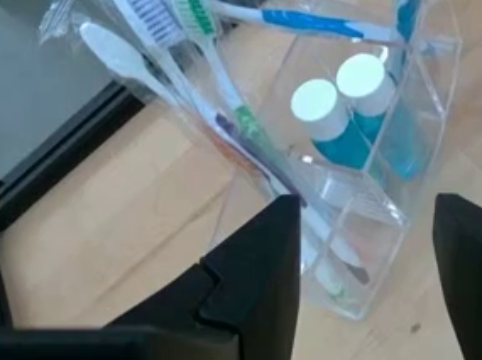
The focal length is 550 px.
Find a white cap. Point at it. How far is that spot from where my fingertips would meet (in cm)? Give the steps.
Where the fingertips would meet: at (364, 212), depth: about 11.0 cm
White cap: at (364, 80), depth: about 23.8 cm
Forward = object depth - fingertip depth = 23.8 - 11.0 = 12.8 cm
Right of the fingertips: about 1.2 cm
Down from the fingertips: about -3.5 cm
Distance = sqrt(forward^2 + right^2 + down^2) = sqrt(12.8^2 + 1.2^2 + (-3.5)^2) = 13.3 cm
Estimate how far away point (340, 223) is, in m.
0.274
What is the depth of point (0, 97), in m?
2.088
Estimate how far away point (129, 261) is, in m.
0.368
